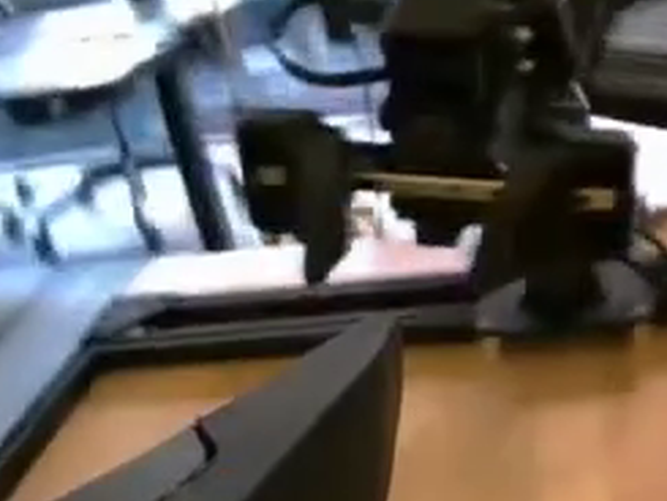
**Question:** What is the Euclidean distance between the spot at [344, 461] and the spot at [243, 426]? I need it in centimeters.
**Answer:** 1.1 cm

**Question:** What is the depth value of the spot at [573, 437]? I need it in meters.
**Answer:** 0.543 m

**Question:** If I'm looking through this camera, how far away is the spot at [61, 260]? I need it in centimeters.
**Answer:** 323.4 cm

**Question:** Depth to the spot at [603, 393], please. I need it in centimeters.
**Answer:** 57.3 cm

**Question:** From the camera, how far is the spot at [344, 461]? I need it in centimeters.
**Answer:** 8.4 cm

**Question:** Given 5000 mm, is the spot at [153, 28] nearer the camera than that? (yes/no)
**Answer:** yes

